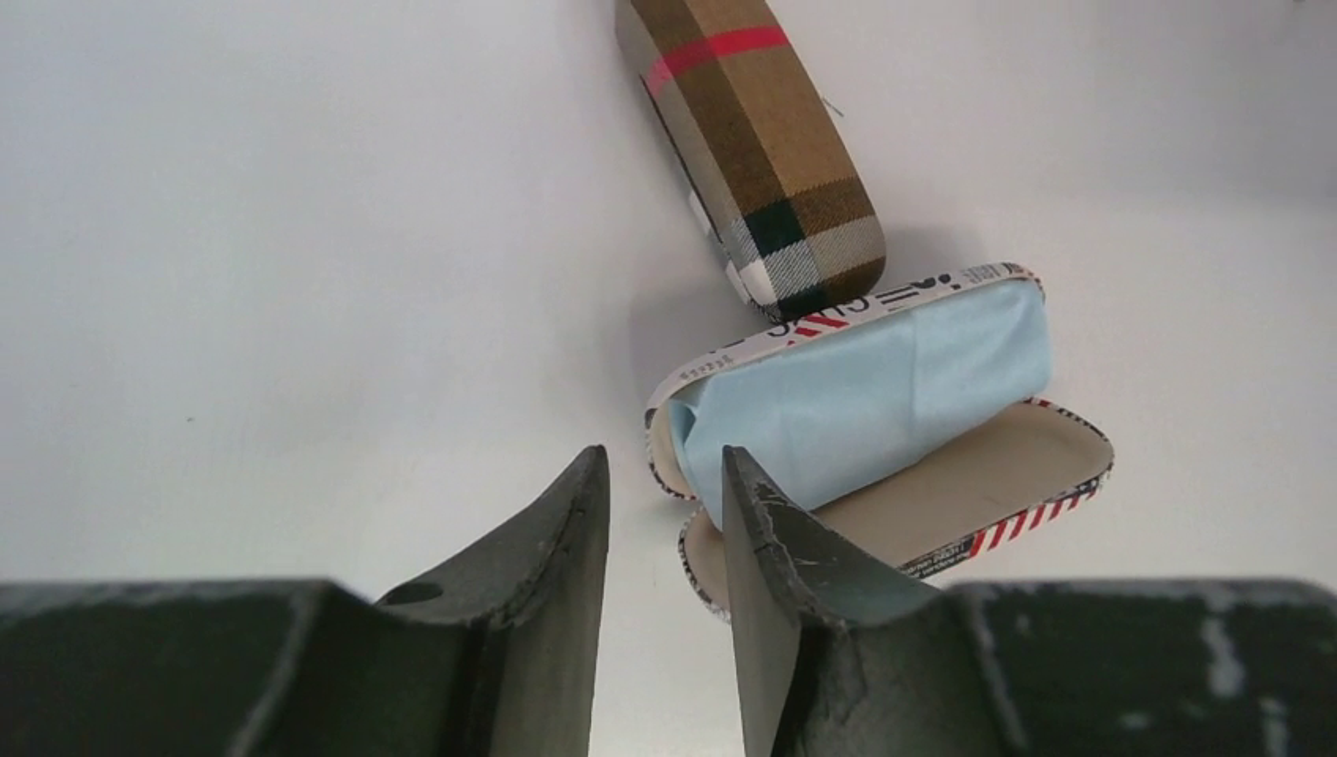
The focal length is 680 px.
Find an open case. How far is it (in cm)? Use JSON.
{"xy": [994, 473], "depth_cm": 24.6}
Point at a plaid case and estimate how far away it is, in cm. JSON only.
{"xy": [757, 142], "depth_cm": 24.8}
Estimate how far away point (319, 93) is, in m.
0.266
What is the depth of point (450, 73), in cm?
27.6
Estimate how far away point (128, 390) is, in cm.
23.8
